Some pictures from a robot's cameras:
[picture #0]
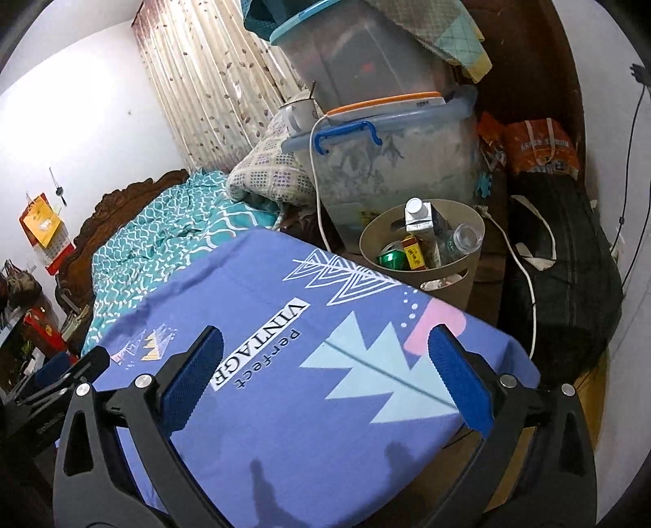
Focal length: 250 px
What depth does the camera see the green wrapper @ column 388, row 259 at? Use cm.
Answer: 43.1
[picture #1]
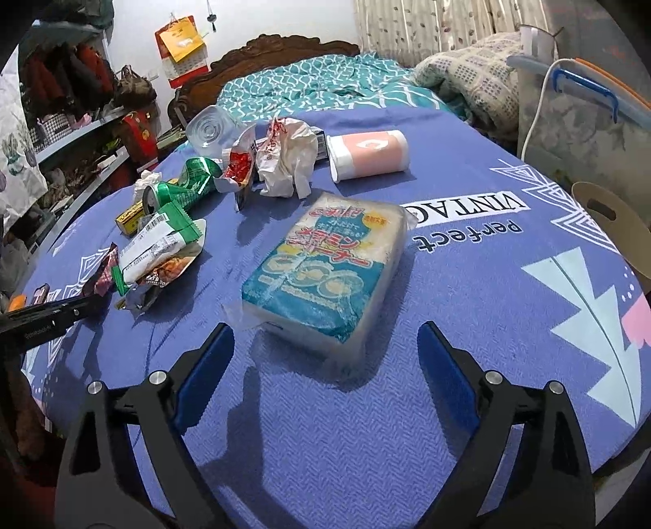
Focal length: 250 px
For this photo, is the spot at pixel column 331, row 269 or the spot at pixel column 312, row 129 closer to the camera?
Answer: spot at pixel column 331, row 269
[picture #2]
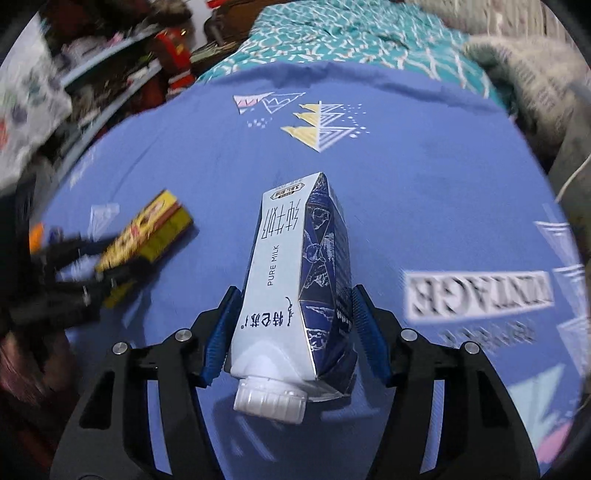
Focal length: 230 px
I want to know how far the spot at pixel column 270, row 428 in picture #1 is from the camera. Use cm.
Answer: 10.1
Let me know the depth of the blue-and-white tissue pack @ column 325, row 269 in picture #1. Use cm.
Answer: 12.2
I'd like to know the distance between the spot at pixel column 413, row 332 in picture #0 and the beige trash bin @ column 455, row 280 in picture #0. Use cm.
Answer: 15.0
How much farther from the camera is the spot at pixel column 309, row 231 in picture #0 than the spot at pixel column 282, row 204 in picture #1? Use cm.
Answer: 48.9
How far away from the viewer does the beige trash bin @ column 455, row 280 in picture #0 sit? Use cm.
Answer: 33.4
